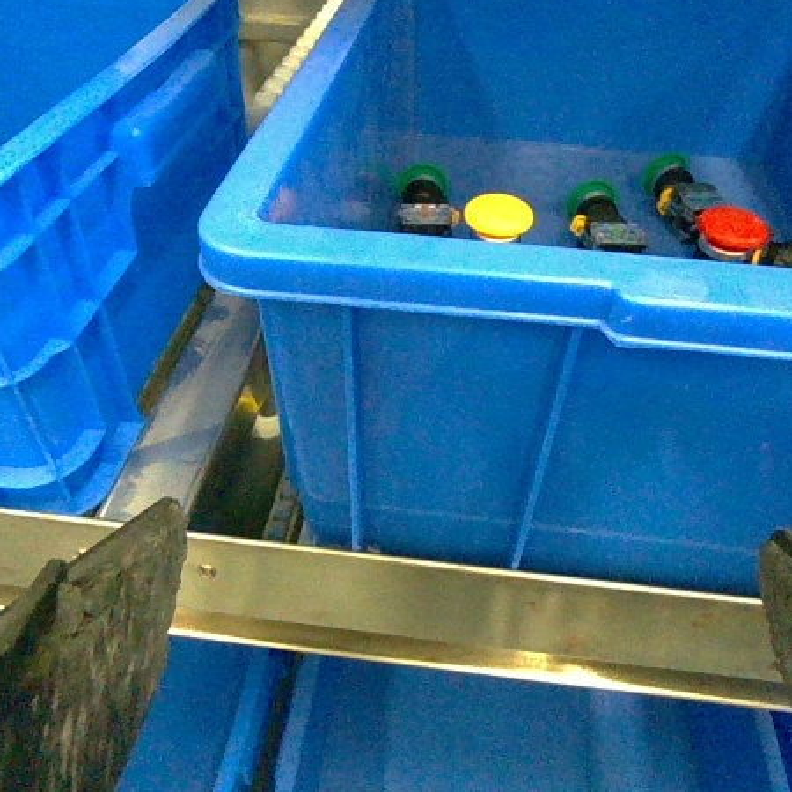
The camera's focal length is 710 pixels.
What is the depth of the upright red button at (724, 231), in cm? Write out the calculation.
Physical span ≈ 4.8 cm
Opposite edges: (696, 230), (770, 235)
Span in the image = √((770 - 696)² + (235 - 230)²) = 74 px
Depth = focal length × physical span / span in the image = 710 × 4.8 / 74 = 46.1 cm
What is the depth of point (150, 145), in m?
0.32
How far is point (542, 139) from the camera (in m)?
0.64
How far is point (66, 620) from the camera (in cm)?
7.7
